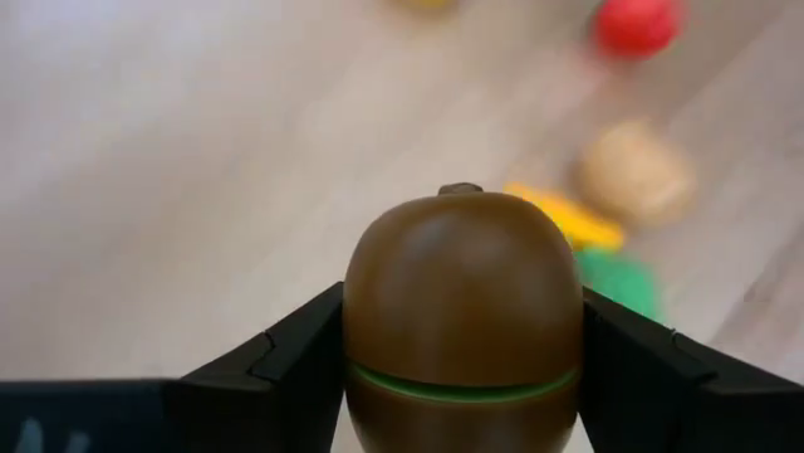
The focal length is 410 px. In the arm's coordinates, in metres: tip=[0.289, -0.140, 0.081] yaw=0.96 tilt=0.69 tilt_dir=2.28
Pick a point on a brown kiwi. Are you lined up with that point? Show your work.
Brown kiwi: pixel (461, 316)
Spot straight below the gripper: (443, 301)
Gap right in the picture ~ -0.008 m, ignoring height (the point only appears right of the landing spot because of the viewpoint)
Gap up in the picture ~ -0.008 m
Picture right, in the arm's axes = (cos(yaw), sin(yaw)) = (cos(0.96), sin(0.96)) = (0.574, 0.819)
Picture up, in the arm's axes = (-sin(yaw), cos(yaw)) = (-0.819, 0.574)
Move = gap right * picture right + gap up * picture up = -0.008 * (0.574, 0.819) + (-0.008) * (-0.819, 0.574) = (0.002, -0.011) m
New position = tip + move = (0.289, -0.140) + (0.002, -0.011) = (0.291, -0.151) m
Distance to move = sqrt(0.002**2 + (-0.011)**2) = 0.011 m
Lined up (within 0.02 m)? 0.011 < 0.02, so yes
